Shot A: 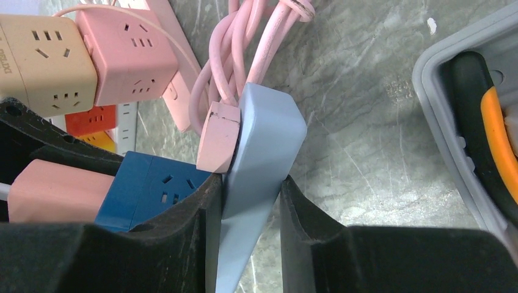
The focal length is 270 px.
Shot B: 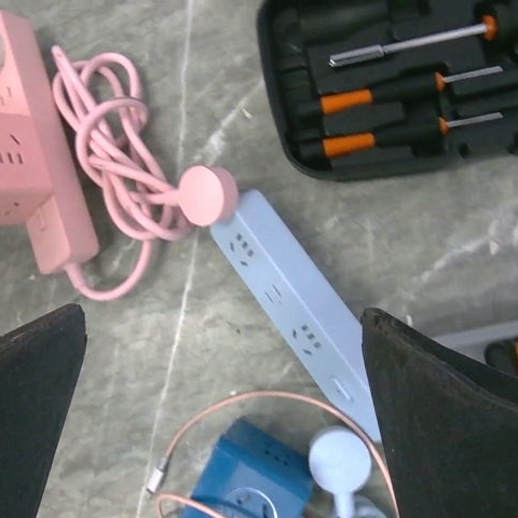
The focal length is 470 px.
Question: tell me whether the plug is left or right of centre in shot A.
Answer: left

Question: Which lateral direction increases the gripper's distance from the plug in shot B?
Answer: left

